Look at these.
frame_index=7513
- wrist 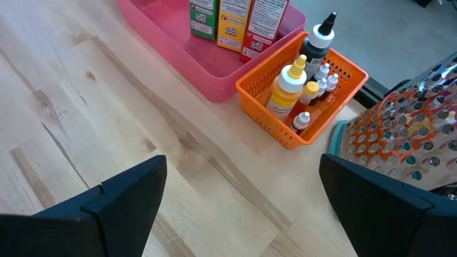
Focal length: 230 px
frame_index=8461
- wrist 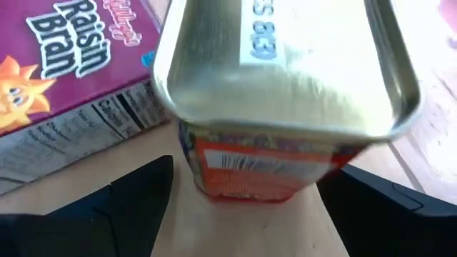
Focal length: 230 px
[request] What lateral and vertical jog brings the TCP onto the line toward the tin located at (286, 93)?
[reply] Right: 1 millimetre; up: 46 millimetres
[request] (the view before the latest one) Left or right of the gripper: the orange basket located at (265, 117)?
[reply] Right
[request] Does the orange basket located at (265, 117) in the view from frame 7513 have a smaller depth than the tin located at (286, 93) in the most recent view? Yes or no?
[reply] No
